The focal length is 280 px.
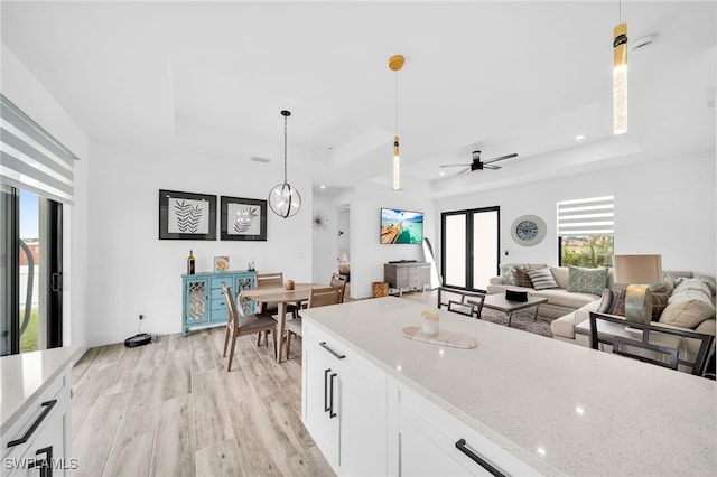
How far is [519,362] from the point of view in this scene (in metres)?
1.09

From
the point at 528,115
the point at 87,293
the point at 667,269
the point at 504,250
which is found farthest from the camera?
the point at 504,250

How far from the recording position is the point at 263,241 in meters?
4.60

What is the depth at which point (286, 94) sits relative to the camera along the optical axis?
8.20 feet

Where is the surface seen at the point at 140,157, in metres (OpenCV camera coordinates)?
(-2.93, -1.09, 3.76)

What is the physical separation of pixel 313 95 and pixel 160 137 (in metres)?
2.20

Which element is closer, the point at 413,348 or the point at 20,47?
the point at 413,348

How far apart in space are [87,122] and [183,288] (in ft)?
6.93

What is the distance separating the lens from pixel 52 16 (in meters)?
1.59

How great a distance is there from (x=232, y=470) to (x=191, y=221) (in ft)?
11.0

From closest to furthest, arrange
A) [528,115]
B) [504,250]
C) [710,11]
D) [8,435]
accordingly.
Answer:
[8,435], [710,11], [528,115], [504,250]

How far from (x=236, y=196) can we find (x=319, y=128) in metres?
1.72

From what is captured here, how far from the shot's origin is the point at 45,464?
0.98 metres

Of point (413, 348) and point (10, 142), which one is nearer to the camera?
point (413, 348)

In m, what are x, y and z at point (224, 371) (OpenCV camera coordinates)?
(-1.33, 1.32, 2.78)

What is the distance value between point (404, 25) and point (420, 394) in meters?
2.00

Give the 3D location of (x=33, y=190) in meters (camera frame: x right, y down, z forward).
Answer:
(-2.37, -0.35, 2.04)

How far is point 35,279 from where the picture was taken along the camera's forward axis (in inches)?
92.4

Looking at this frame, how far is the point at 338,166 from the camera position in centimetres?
469

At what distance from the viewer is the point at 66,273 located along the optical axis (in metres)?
2.86

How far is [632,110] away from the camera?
280 centimetres

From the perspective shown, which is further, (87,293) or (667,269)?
(667,269)

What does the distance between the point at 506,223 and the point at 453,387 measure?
628 cm
